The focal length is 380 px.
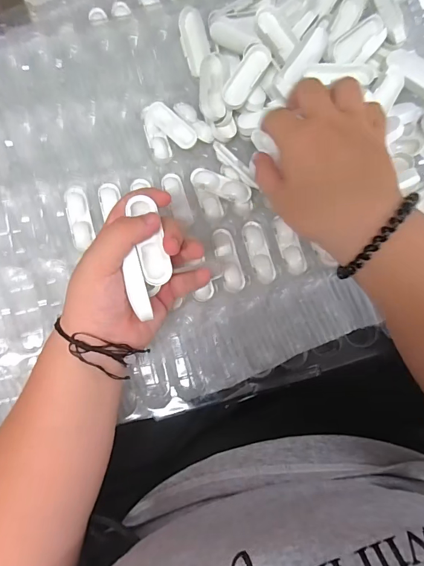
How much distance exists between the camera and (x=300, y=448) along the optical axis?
320 mm

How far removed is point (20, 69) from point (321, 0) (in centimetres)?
31.4

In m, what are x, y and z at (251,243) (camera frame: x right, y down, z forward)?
(0.038, -0.038, 0.374)

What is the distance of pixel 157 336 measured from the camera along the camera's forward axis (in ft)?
1.177

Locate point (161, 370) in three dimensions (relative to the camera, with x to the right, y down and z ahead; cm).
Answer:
(-4.6, 8.1, 35.3)

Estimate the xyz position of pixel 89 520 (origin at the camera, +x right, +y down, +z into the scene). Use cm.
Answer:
(-9.6, 18.7, 30.2)

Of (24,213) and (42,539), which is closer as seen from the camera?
(42,539)

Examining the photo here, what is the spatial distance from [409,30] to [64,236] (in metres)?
0.411

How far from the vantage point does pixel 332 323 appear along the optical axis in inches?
14.25

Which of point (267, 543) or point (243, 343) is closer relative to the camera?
point (267, 543)

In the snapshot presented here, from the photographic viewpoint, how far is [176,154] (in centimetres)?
39.3

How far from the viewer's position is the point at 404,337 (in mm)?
292

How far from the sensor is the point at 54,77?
386 millimetres

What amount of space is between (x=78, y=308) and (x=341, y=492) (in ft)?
0.717

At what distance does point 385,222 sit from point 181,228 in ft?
0.621

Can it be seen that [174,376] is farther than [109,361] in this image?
Yes

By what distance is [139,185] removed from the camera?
381mm

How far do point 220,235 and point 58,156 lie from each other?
0.572ft

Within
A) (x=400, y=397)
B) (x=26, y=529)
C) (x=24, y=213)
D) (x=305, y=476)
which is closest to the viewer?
(x=26, y=529)

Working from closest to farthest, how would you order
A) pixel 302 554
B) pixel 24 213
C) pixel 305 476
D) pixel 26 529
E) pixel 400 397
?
1. pixel 302 554
2. pixel 26 529
3. pixel 305 476
4. pixel 24 213
5. pixel 400 397

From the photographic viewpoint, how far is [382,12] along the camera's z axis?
37.2cm

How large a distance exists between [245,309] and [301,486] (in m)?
0.150

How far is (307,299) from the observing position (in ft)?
1.197
